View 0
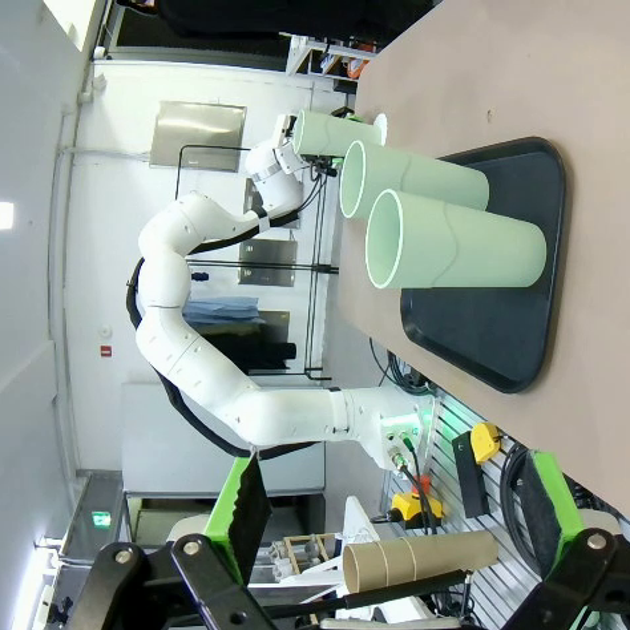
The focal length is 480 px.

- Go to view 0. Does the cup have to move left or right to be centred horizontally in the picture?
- Left
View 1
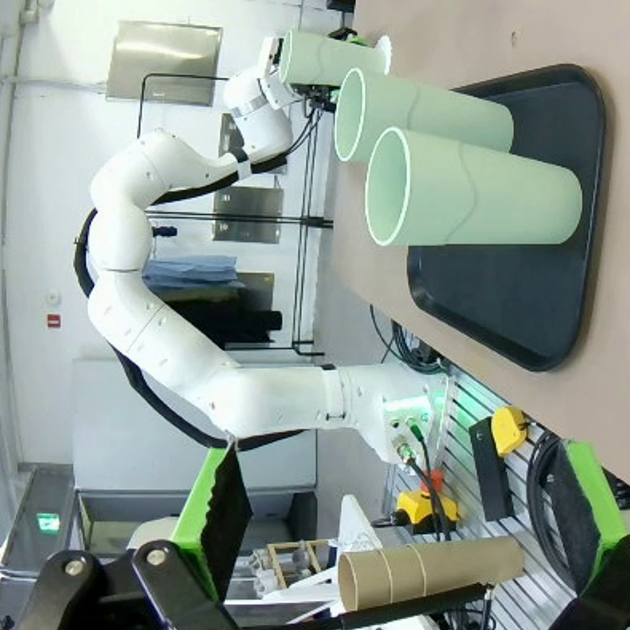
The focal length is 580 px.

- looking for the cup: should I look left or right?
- Right
